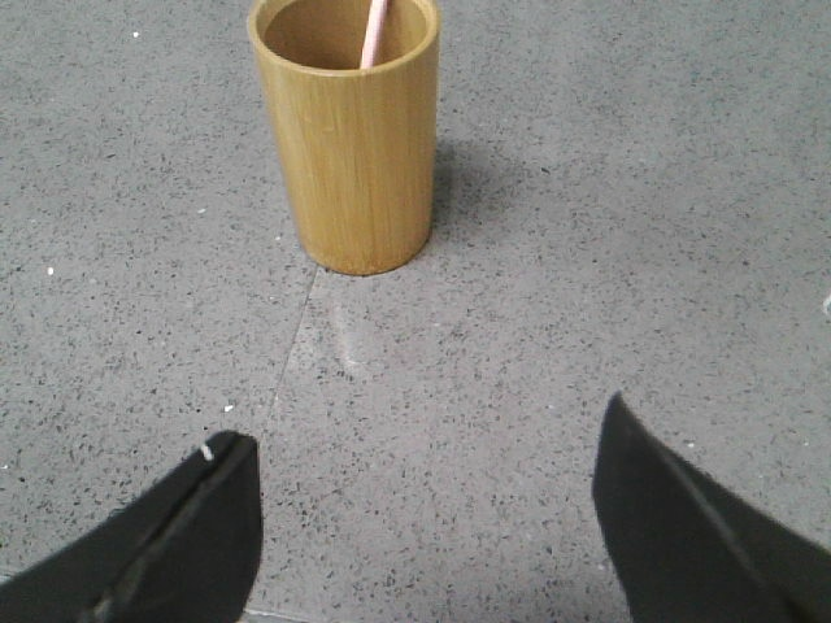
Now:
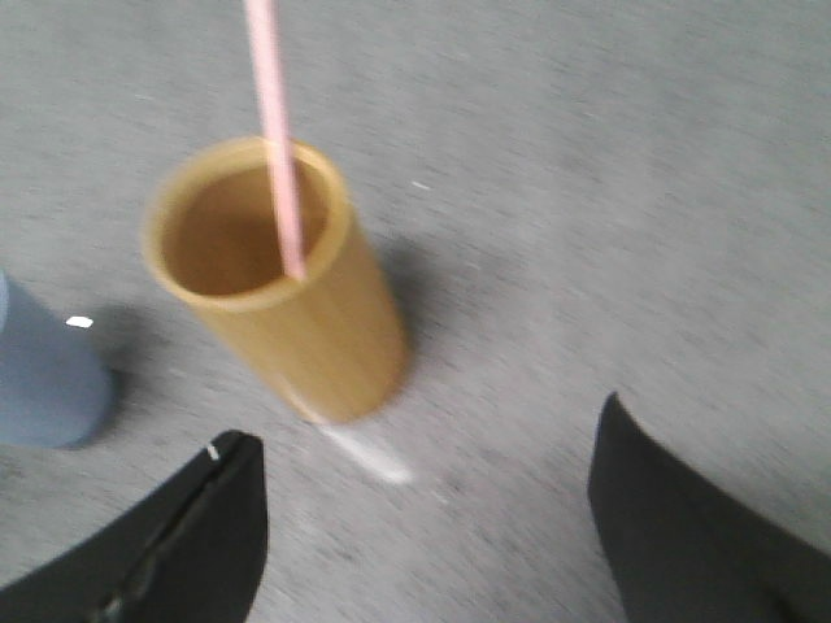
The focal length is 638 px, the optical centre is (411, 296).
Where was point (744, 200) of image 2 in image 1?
[751, 162]
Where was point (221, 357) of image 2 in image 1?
[247, 204]
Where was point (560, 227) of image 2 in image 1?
[585, 155]
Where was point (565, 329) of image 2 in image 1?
[580, 234]
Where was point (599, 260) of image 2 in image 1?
[618, 186]
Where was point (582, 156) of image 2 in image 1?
[612, 104]
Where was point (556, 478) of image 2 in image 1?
[557, 348]
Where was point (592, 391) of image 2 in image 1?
[599, 286]
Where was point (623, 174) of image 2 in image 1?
[648, 124]
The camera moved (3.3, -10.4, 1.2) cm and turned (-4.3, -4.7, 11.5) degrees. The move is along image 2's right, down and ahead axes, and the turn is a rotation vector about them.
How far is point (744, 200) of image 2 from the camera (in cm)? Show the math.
Same point in image 1: (751, 162)
Lens distortion: small
Without the rotation = (751, 162) rotated by (4.3, 4.7, -11.5) degrees = (789, 28)
Parallax in y = 28 - 200 = -172 px
Pixels from centre = 28 - 296 = -268 px
Depth = (focal length * move down - pixels from centre * move ahead) / parallax = (638 * (-10.4) - (-268) * 1.2) / (-172) = (-6635.2 - (-321.6)) / (-172) = -6313.6 / (-172) = 36.7 cm
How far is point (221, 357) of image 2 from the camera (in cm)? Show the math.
Same point in image 1: (247, 204)
Lens distortion: small
Without the rotation = (247, 204) rotated by (4.3, 4.7, -11.5) degrees = (280, 186)
Parallax in y = 186 - 357 = -171 px
Pixels from centre = 186 - 296 = -110 px
Depth = (focal length * move down - pixels from centre * move ahead) / parallax = (638 * (-10.4) - (-110) * 1.2) / (-171) = (-6635.2 - (-132)) / (-171) = -6503.2 / (-171) = 38.0 cm
